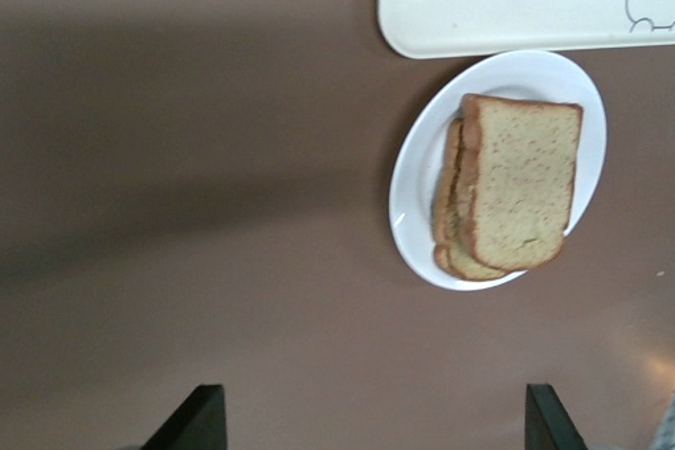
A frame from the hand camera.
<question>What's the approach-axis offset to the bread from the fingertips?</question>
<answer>0.258 m</answer>
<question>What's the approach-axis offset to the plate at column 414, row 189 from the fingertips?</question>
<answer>0.268 m</answer>
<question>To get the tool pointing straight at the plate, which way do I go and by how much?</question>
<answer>right: 0.015 m; up: 0.049 m</answer>
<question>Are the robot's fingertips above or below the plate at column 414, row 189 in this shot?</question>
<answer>below</answer>
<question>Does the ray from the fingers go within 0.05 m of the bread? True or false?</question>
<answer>false</answer>
